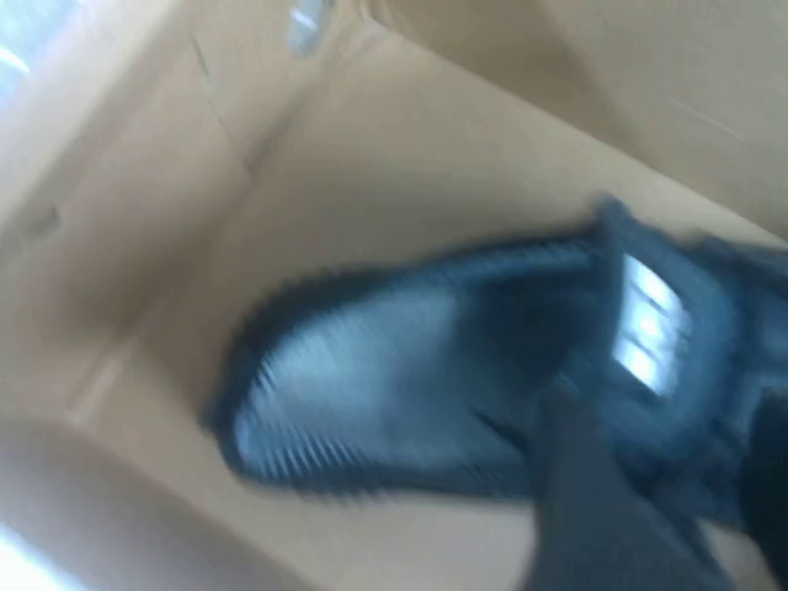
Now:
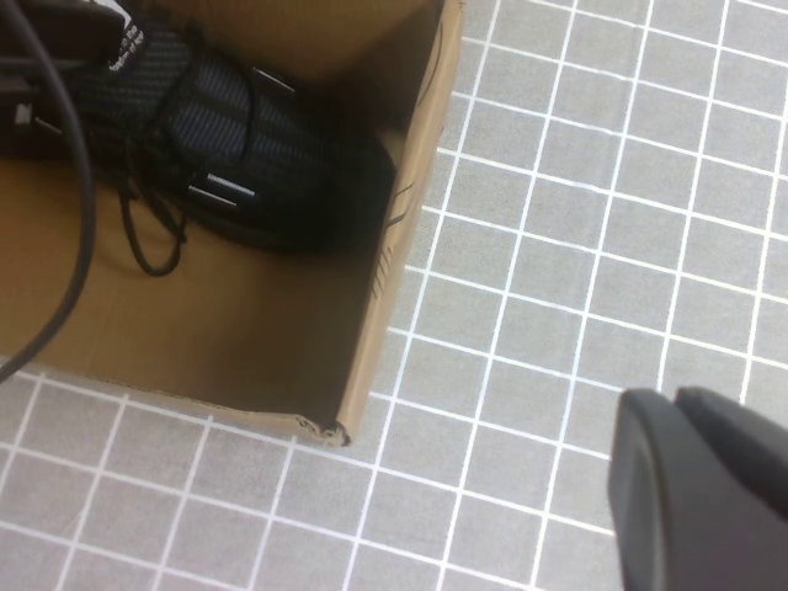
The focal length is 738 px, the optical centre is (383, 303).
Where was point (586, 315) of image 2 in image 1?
out of view
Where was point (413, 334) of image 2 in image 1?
out of view
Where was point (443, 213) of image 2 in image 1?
out of view
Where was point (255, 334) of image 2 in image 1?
out of view
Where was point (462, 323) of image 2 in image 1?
out of view
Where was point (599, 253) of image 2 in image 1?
out of view
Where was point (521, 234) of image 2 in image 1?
out of view
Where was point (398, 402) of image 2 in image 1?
out of view
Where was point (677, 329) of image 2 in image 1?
out of view
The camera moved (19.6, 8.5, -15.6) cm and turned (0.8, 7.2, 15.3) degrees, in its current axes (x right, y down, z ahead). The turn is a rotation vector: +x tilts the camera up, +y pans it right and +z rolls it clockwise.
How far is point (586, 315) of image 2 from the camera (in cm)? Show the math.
In image 1: out of view, so can't triangulate
Depth ~ 43.4 cm
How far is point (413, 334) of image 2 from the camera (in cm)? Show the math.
In image 1: out of view, so can't triangulate
Depth ~ 42.8 cm
